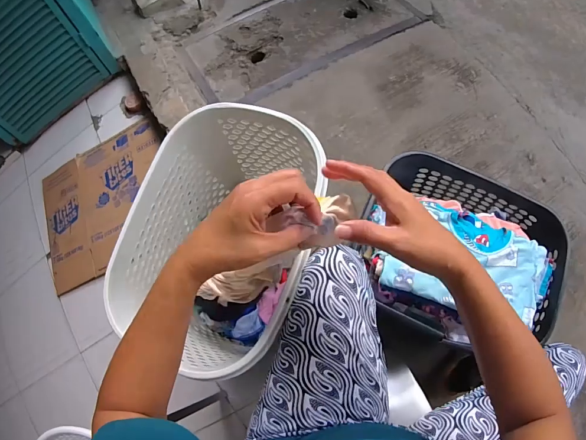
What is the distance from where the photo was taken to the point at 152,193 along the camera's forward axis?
0.625 metres

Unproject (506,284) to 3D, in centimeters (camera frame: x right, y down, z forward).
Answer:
(37.5, 11.4, 55.6)

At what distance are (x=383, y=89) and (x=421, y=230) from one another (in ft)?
3.534

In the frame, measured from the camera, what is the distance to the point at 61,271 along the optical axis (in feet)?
3.514

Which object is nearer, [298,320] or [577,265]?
[298,320]

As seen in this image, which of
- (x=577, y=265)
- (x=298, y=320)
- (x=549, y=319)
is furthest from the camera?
(x=577, y=265)

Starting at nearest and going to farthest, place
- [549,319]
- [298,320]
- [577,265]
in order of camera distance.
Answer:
[298,320]
[549,319]
[577,265]

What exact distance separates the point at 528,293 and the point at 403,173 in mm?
354

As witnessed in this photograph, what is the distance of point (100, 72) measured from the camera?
4.039 ft

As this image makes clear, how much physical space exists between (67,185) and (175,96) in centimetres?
54.5

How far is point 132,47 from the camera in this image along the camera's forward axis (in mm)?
1254

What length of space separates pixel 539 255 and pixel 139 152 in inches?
48.12

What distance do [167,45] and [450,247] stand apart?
145.6 cm

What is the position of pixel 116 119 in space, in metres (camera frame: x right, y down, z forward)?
(-0.689, -0.388, 1.263)

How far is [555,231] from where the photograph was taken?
1.988 feet

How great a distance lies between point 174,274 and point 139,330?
0.224ft

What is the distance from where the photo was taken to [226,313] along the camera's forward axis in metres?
0.822

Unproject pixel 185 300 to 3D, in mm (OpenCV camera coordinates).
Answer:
(-93, 70, 301)

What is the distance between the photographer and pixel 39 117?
118.2 cm

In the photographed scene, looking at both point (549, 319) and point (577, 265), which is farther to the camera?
point (577, 265)

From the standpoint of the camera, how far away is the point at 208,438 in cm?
84.9

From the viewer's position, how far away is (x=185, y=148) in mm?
659
